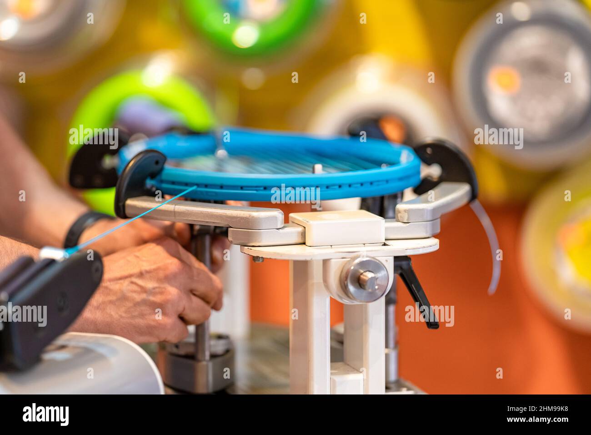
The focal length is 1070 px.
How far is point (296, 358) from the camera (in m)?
0.853
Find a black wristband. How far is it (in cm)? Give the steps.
Pixel: (82, 226)
Edges: (64, 243), (104, 213)
Apparent size = sqrt((104 - 64)^2 + (243 - 213)^2) = 50 px
True size ≈ 5.2 cm
Distance from the camera = focal length * true size / apparent size = 1070 * 5.2 / 50 = 111.3 cm
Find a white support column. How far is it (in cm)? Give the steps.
Pixel: (309, 330)
Edges: (306, 261), (312, 393)
Apparent size = sqrt((312 - 306)^2 + (393 - 261)^2) = 132 px
True size ≈ 10.3 cm
Distance from the camera = focal length * true size / apparent size = 1070 * 10.3 / 132 = 83.5 cm
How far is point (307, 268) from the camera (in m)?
0.834
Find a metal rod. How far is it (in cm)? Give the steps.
Pixel: (206, 260)
Edges: (201, 225), (202, 360)
Apparent size = sqrt((202 - 201)^2 + (360 - 225)^2) = 135 px
True size ≈ 12.0 cm
Distance from the camera = focal length * true size / apparent size = 1070 * 12.0 / 135 = 95.1 cm
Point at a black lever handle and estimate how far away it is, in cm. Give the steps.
Pixel: (415, 290)
Edges: (398, 257), (436, 328)
Apparent size = sqrt((436 - 398)^2 + (328 - 257)^2) = 81 px
True size ≈ 6.6 cm
Distance from the camera = focal length * true size / apparent size = 1070 * 6.6 / 81 = 87.2 cm
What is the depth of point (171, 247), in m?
0.937
